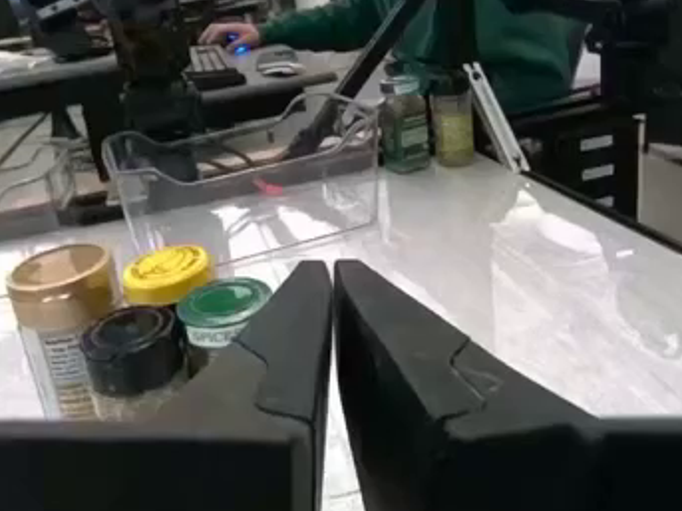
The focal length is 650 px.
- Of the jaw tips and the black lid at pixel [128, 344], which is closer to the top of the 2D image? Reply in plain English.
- The jaw tips are nearer the top of the 2D image than the black lid at pixel [128, 344].
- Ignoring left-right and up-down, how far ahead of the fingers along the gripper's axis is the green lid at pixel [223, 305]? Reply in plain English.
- 161 millimeters ahead.
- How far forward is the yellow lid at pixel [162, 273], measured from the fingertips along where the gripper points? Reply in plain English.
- About 205 millimeters along the axis.
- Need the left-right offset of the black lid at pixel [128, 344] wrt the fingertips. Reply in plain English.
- I'd say 73 millimeters to the left.
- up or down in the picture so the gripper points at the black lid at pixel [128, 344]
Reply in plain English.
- In the picture, down.
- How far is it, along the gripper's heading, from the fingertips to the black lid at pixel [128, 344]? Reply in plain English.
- Roughly 142 millimeters.
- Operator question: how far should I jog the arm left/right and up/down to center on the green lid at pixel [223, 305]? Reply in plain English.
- Go 33 millimeters to the left and 102 millimeters down.
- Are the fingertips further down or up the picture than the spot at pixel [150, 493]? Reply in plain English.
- In the picture, the fingertips appear further up.
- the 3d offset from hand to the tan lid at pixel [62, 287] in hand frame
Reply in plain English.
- Go 120 millimeters to the left, 114 millimeters down and 197 millimeters forward.
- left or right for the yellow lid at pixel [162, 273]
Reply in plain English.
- Left.
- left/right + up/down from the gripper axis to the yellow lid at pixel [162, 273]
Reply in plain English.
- In the gripper's own frame, pointing the fingers straight at the yellow lid at pixel [162, 273] calls for a shift of 69 millimeters to the left and 109 millimeters down.
